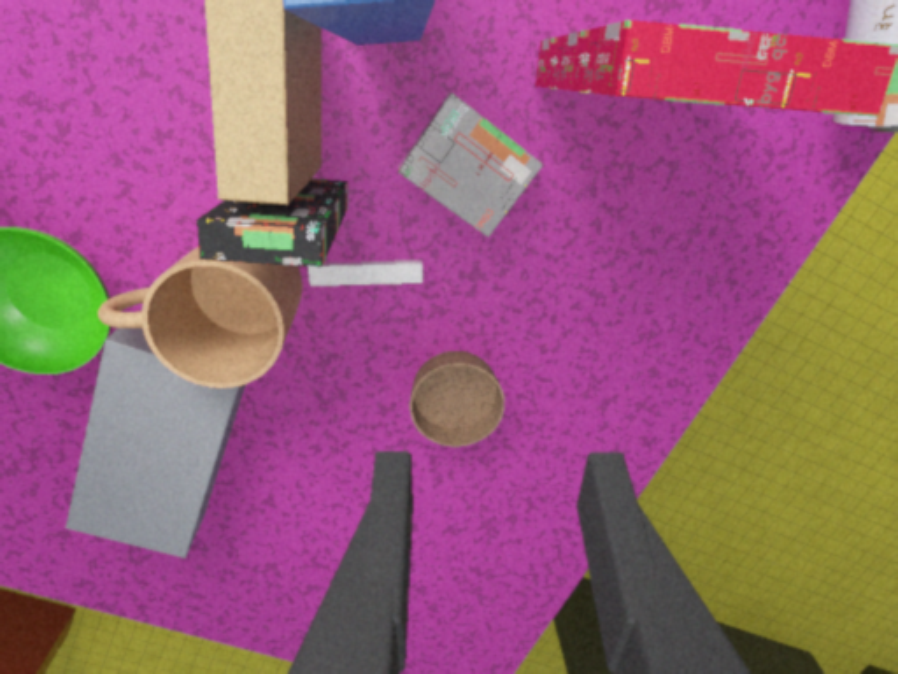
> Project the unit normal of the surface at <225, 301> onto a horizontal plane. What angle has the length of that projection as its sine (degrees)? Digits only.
0
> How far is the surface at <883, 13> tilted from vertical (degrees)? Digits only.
23
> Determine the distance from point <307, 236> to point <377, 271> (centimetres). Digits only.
14
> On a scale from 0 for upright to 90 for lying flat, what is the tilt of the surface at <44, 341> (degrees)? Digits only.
56
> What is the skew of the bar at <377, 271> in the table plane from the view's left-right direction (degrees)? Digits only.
1
